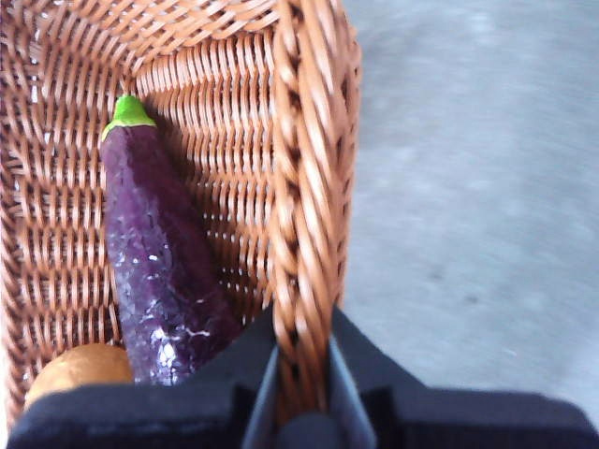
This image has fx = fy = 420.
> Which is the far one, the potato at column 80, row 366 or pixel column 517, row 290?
pixel column 517, row 290
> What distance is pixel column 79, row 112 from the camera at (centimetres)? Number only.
21.7
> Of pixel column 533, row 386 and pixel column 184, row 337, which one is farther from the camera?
pixel column 533, row 386
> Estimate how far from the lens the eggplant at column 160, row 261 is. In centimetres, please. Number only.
15.9
